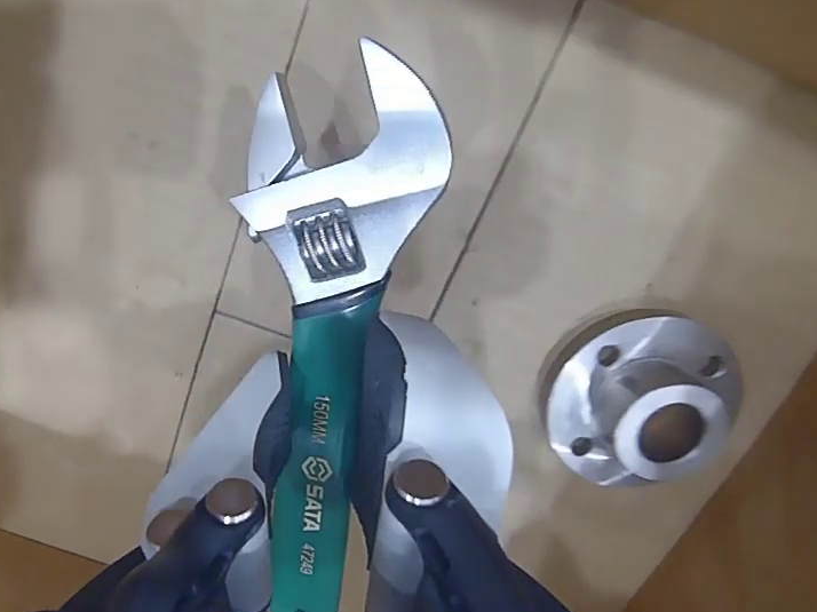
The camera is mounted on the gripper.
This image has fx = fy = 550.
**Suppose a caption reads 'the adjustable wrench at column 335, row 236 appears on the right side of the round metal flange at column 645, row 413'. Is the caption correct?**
No

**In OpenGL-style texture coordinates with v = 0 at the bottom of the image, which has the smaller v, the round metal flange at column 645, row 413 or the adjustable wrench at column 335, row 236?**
The round metal flange

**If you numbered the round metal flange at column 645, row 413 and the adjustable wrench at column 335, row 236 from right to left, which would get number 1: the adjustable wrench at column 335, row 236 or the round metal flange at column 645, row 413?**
The round metal flange

